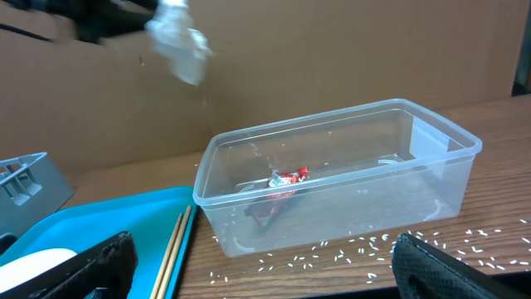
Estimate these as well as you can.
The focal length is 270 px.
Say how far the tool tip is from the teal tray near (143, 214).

16.6 inches, roughly.

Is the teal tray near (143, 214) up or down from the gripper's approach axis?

Move the gripper down.

